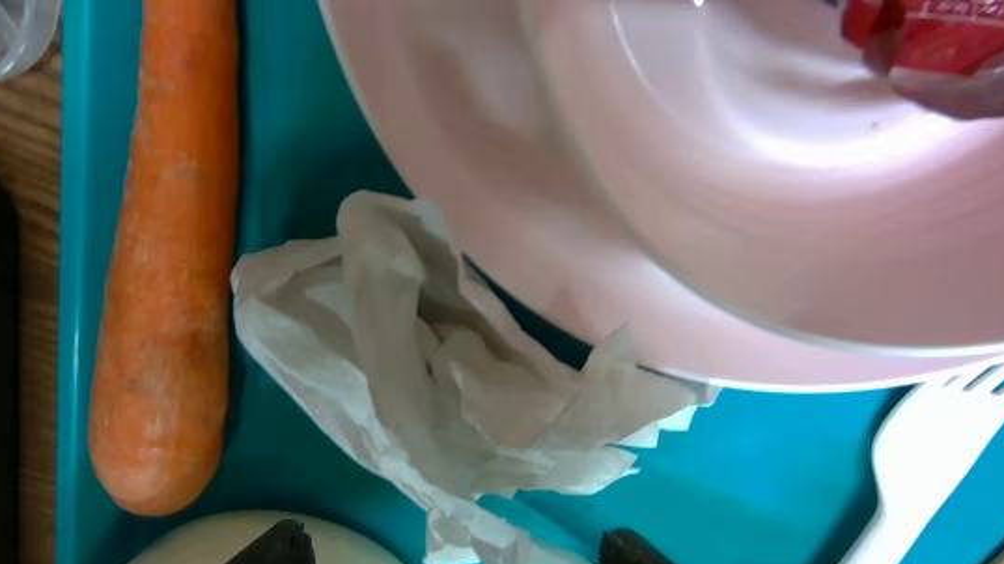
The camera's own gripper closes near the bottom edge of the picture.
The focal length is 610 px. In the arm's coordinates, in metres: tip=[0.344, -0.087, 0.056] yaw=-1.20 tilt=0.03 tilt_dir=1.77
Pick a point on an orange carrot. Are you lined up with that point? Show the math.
Orange carrot: pixel (159, 394)
Where the gripper would land: (455, 473)
Offset right in the image ≈ -0.062 m
Offset up in the image ≈ 0.006 m
Image right, in the arm's axes = (cos(yaw), sin(yaw)) = (cos(-1.20), sin(-1.20)) = (0.362, -0.932)
Image up, in the arm's axes = (-sin(yaw), cos(yaw)) = (0.932, 0.362)
Move = offset right × image right + offset up × image up = -0.062 × (0.362, -0.932) + 0.006 × (0.932, 0.362) = (-0.017, 0.060) m
New position = tip + move = (0.344, -0.087) + (-0.017, 0.060) = (0.327, -0.027) m
Distance to move = √((-0.017)² + 0.060²) = 0.062 m
Lined up (within 0.02 m)? 0.062 ≥ 0.02, so no
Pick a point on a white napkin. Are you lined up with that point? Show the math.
White napkin: pixel (374, 324)
Where the gripper would land: (455, 473)
Offset right in the image ≈ -0.013 m
Offset up in the image ≈ 0.030 m
Image right, in the arm's axes = (cos(yaw), sin(yaw)) = (cos(-1.20), sin(-1.20)) = (0.362, -0.932)
Image up, in the arm's axes = (-sin(yaw), cos(yaw)) = (0.932, 0.362)
Move = offset right × image right + offset up × image up = -0.013 × (0.362, -0.932) + 0.030 × (0.932, 0.362) = (0.023, 0.023) m
New position = tip + move = (0.344, -0.087) + (0.023, 0.023) = (0.367, -0.064) m
Distance to move = √(0.023² + 0.023²) = 0.033 m
Lined up (within 0.02 m)? 0.033 ≥ 0.02, so no
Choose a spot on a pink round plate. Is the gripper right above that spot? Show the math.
Pink round plate: pixel (437, 58)
Where the gripper would land: (455, 473)
Offset right in the image ≈ -0.004 m
Offset up in the image ≈ 0.070 m
Image right, in the arm's axes = (cos(yaw), sin(yaw)) = (cos(-1.20), sin(-1.20)) = (0.362, -0.932)
Image up, in the arm's axes = (-sin(yaw), cos(yaw)) = (0.932, 0.362)
Move = offset right × image right + offset up × image up = -0.004 × (0.362, -0.932) + 0.070 × (0.932, 0.362) = (0.064, 0.029) m
New position = tip + move = (0.344, -0.087) + (0.064, 0.029) = (0.408, -0.058) m
Distance to move = √(0.064² + 0.029²) = 0.070 m
Lined up (within 0.02 m)? 0.070 ≥ 0.02, so no
